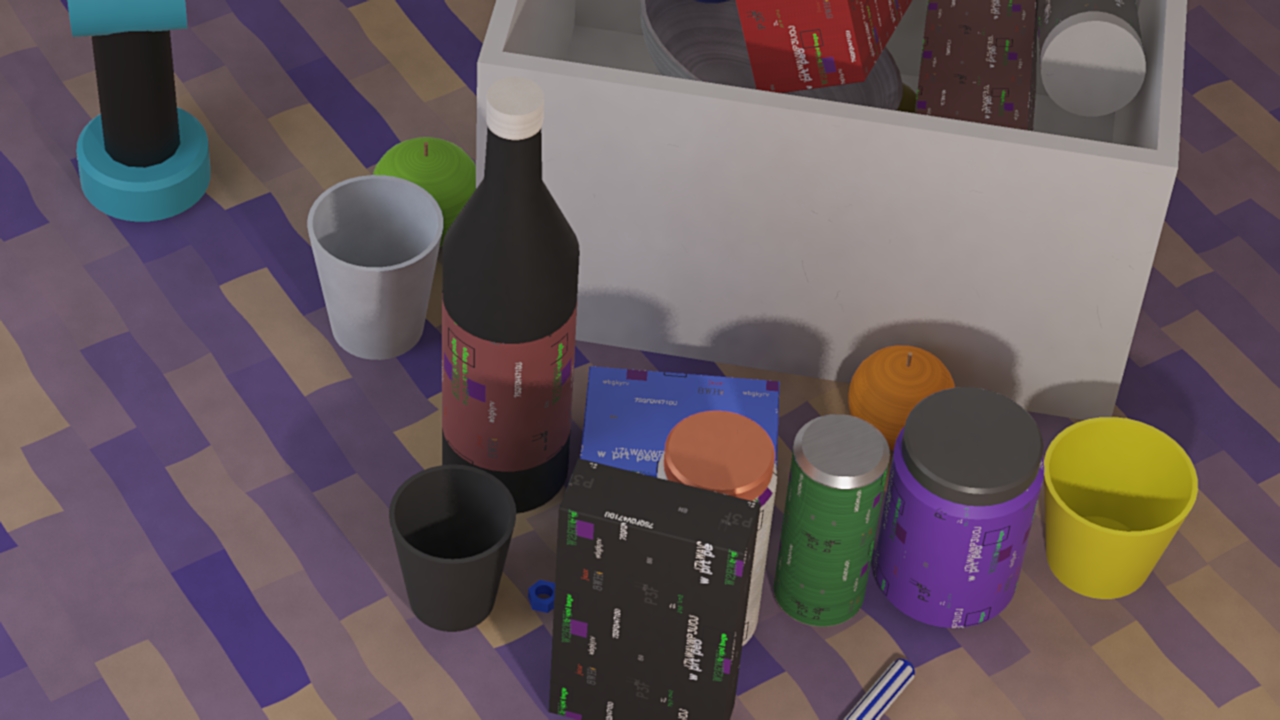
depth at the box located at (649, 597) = 1.50 m.
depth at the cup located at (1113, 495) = 1.70 m.
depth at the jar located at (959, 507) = 1.58 m.
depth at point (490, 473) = 1.67 m.
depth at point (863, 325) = 1.74 m.
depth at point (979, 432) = 1.59 m.
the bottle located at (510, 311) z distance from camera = 1.57 m.
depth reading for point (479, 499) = 1.63 m.
